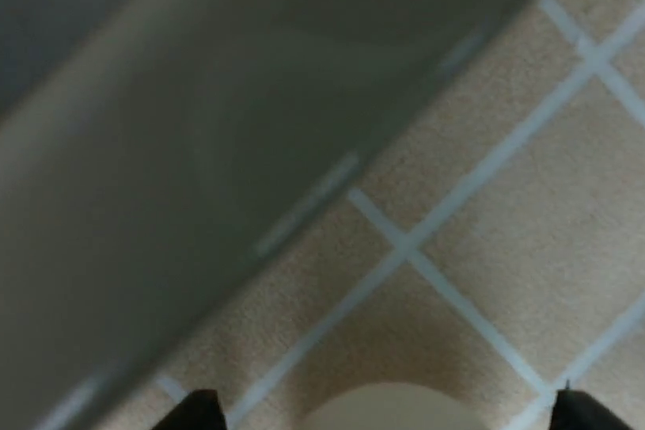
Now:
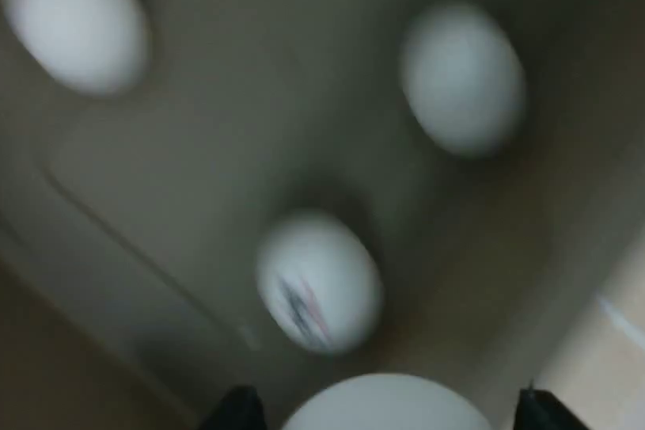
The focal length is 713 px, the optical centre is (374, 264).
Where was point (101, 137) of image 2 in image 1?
out of view
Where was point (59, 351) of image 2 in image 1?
out of view
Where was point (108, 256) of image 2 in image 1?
out of view
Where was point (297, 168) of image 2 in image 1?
out of view
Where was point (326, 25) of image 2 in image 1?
out of view
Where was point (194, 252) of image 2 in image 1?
out of view
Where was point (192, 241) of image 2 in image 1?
out of view
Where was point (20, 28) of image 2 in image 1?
out of view
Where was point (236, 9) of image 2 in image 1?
out of view
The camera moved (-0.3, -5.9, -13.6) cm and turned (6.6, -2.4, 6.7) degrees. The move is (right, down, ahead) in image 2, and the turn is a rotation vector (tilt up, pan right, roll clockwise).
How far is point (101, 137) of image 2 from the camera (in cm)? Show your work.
Same point in image 1: out of view, so can't triangulate
Depth by eye ≈ 25.5 cm
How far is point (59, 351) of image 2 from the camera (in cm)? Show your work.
Same point in image 1: out of view, so can't triangulate
Depth by eye ≈ 23.2 cm
